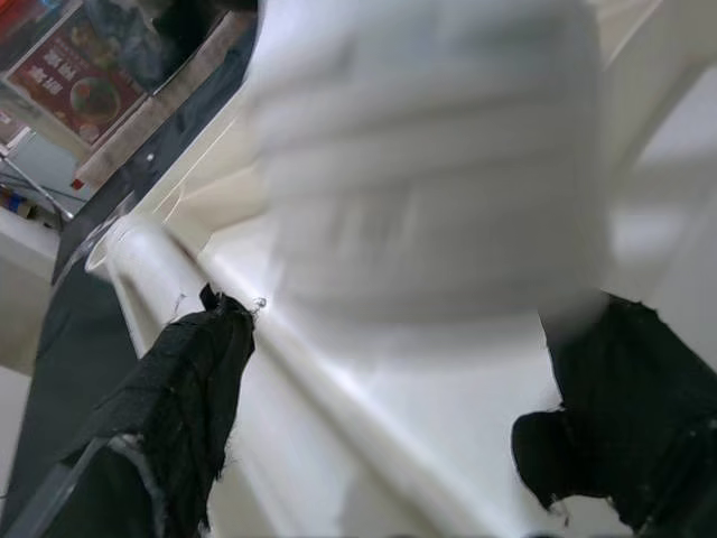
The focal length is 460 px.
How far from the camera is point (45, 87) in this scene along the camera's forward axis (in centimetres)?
92.6

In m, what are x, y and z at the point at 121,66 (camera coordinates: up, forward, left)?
(0.428, 0.954, 0.513)

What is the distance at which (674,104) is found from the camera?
0.607 feet

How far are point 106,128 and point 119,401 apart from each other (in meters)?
1.128

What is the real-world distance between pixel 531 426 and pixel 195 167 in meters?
0.317

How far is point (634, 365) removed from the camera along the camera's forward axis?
0.230ft

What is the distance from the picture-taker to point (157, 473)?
6.1cm

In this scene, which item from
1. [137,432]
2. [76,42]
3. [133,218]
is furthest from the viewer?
[76,42]

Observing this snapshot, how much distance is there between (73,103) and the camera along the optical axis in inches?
37.71

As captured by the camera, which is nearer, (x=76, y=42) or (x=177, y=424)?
(x=177, y=424)

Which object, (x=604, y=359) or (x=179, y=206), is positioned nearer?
(x=604, y=359)

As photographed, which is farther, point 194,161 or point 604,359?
point 194,161

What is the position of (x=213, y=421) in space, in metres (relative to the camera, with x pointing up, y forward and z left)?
(-0.026, 0.078, 0.026)

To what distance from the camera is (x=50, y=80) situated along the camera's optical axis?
0.924 meters

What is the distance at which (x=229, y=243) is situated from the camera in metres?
0.320

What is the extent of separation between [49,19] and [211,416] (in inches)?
44.18

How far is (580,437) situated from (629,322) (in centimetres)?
2.4

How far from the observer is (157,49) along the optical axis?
953 mm

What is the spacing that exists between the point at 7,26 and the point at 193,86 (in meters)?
0.337

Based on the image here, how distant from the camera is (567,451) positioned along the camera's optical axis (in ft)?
0.274

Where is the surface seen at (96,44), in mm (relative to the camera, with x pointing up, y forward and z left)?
(461, 925, 548)

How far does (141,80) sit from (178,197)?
0.791m

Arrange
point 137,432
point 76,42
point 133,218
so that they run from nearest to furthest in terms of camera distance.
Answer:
point 137,432 < point 133,218 < point 76,42
